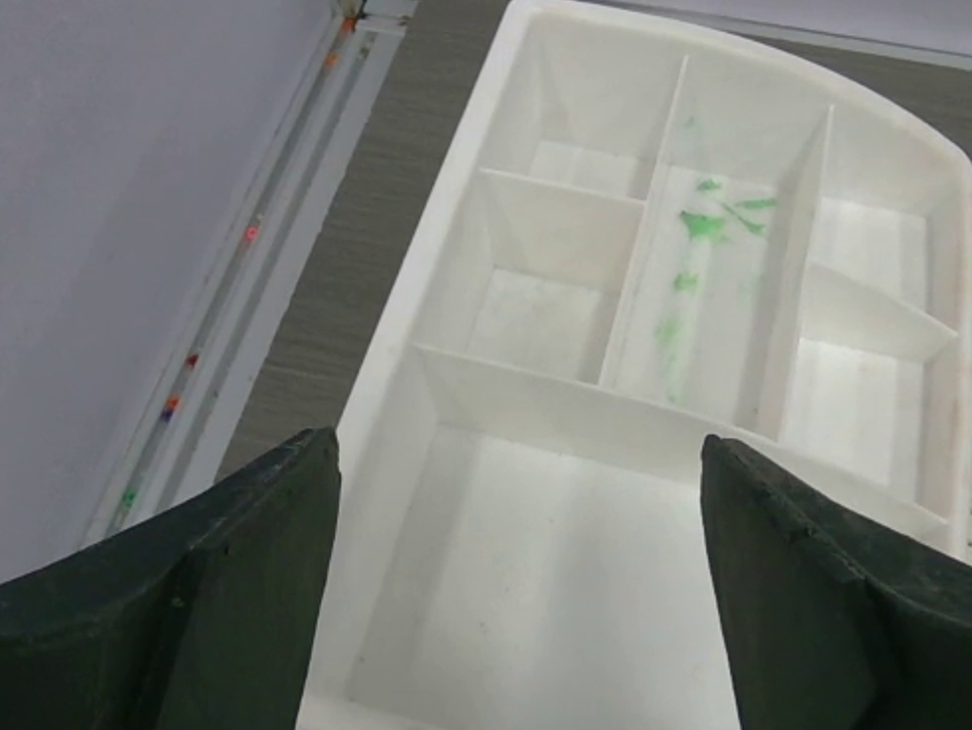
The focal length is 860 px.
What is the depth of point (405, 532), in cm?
25.7
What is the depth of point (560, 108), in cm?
31.0
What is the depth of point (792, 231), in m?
0.290
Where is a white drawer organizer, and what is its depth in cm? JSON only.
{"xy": [687, 274], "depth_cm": 30.2}
